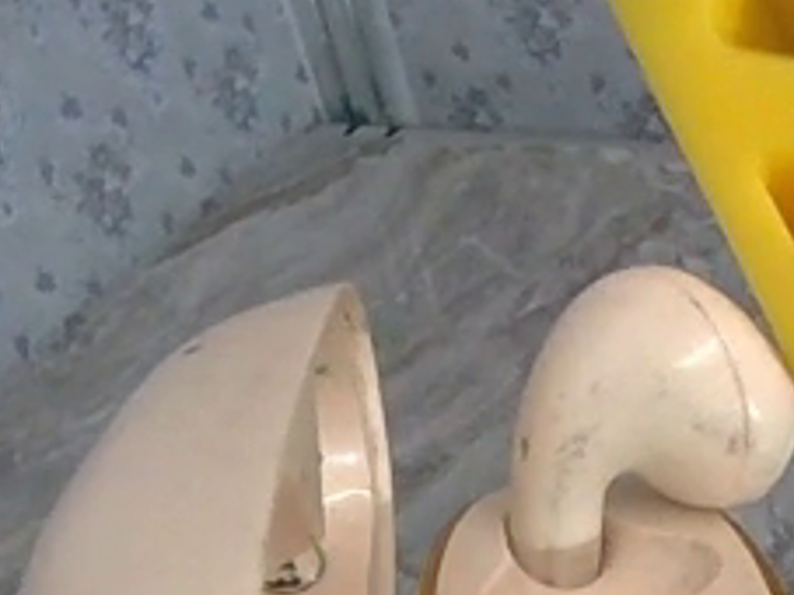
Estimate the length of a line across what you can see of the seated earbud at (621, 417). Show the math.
Real size ≈ 1.6 cm
Edge pixels: (512, 473), (769, 344)
Size in the image = √((769 − 512)² + (473 − 344)²) = 288 px
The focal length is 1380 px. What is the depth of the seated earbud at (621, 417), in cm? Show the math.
Distance from the camera = focal length × real size ÷ size in the image = 1380 × 1.6 ÷ 288 = 7.7 cm
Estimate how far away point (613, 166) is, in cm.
69.7
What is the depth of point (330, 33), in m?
0.82
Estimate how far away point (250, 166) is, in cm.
77.5
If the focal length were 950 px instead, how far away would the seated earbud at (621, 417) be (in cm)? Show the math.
Distance from the camera = focal length × real size ÷ size in the image = 950 × 1.6 ÷ 288 = 5.3 cm
